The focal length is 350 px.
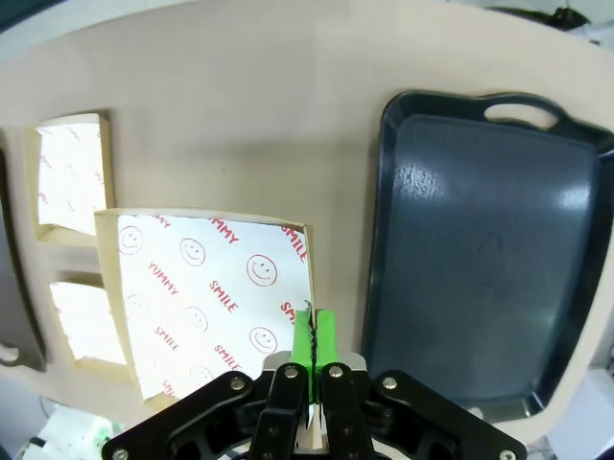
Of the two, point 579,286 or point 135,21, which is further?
point 579,286

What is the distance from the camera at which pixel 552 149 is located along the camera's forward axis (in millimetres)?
292

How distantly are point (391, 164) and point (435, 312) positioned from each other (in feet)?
0.549

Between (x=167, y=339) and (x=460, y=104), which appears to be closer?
(x=167, y=339)

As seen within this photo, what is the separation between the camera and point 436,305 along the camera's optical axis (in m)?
0.353

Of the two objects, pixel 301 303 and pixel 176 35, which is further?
pixel 176 35

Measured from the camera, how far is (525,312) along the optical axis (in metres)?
0.351

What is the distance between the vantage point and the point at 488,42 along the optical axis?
265 mm

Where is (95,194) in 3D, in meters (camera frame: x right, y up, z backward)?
(-0.246, 0.050, -0.342)

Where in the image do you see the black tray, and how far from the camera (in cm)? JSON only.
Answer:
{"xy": [480, 260], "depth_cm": 33.4}

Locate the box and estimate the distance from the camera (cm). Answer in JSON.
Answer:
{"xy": [216, 298], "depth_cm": 15.1}

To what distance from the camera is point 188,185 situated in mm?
332

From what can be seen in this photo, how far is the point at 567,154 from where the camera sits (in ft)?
0.960

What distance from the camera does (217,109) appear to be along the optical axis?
0.306m

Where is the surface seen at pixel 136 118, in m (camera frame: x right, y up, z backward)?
(-0.180, 0.123, -0.313)

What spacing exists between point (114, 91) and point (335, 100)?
0.231 m

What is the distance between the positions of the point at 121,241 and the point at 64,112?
284 mm

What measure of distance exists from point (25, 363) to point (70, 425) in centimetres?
26.6

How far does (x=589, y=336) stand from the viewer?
364mm
